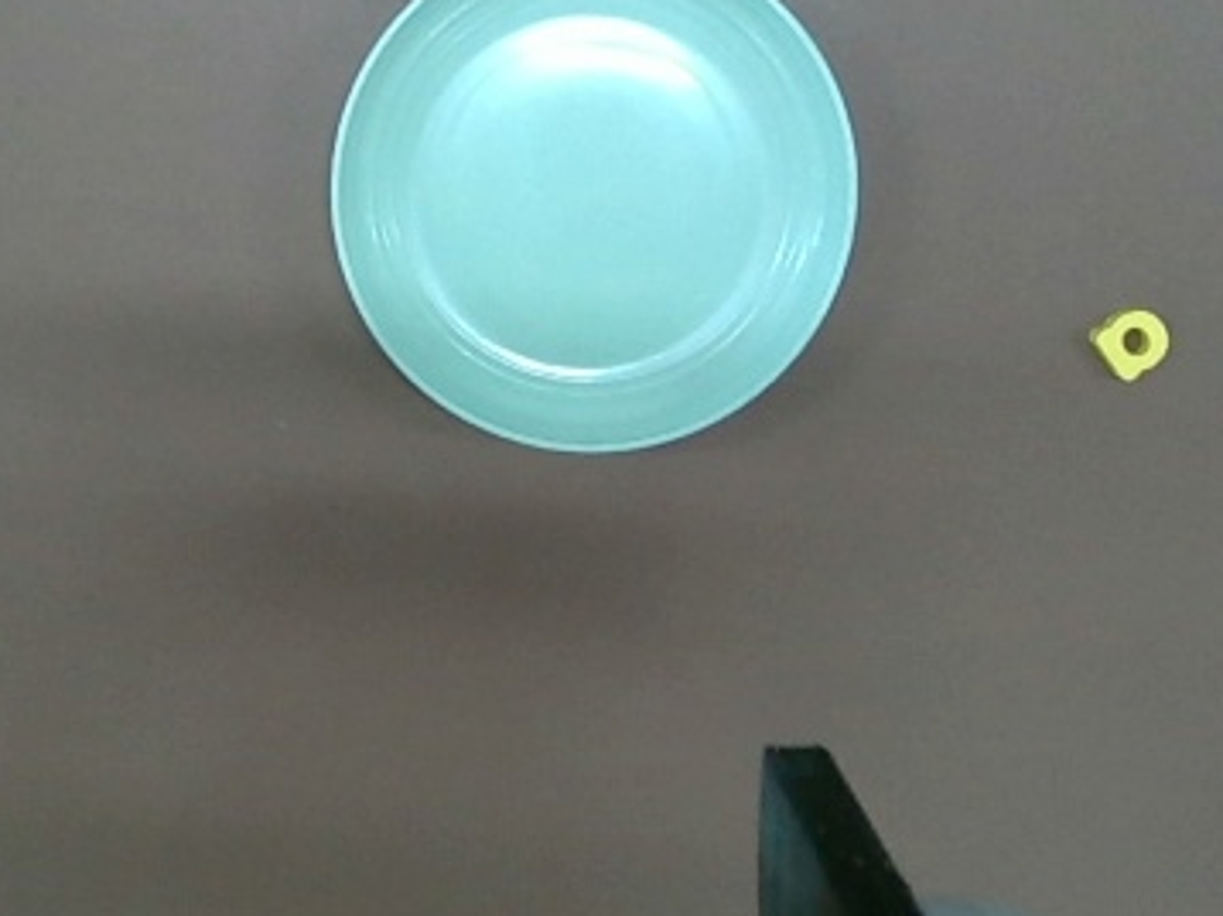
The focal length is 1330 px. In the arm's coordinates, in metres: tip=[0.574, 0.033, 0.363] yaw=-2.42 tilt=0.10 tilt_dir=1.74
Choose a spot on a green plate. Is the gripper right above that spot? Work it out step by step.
Green plate: pixel (592, 196)
Where the gripper would land: (478, 276)
Gap right in the image ~ 0.045 m
Gap up in the image ~ 0.030 m
Image right, in the arm's axes = (cos(yaw), sin(yaw)) = (cos(-2.42), sin(-2.42)) = (-0.751, -0.661)
Image up, in the arm's axes = (-sin(yaw), cos(yaw)) = (0.661, -0.751)
Move = gap right * image right + gap up * image up = 0.045 * (-0.751, -0.661) + 0.030 * (0.661, -0.751) = (-0.014, -0.052) m
Goal = tip + move = (0.574, 0.033) + (-0.014, -0.052) = (0.560, -0.019) m
Length of the move = sqrt((-0.014)**2 + (-0.052)**2) = 0.054 m
Lined up (within 0.02 m)? 0.054 >= 0.02, so no
